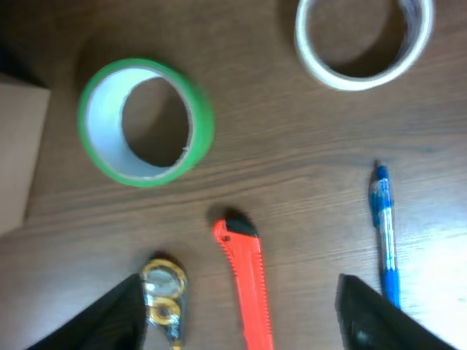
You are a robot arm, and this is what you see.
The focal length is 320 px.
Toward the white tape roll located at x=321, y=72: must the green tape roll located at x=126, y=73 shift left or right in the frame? right
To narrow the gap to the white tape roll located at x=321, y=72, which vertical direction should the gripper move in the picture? up
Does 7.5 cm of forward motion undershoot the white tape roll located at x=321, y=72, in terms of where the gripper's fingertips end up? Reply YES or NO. YES.
